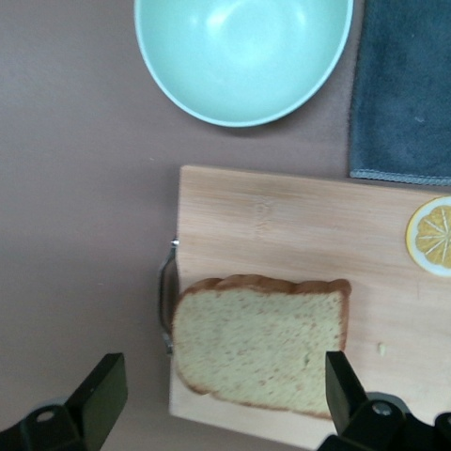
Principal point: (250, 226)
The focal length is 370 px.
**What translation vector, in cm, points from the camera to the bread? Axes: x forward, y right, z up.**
[29.1, 0.2, -8.7]

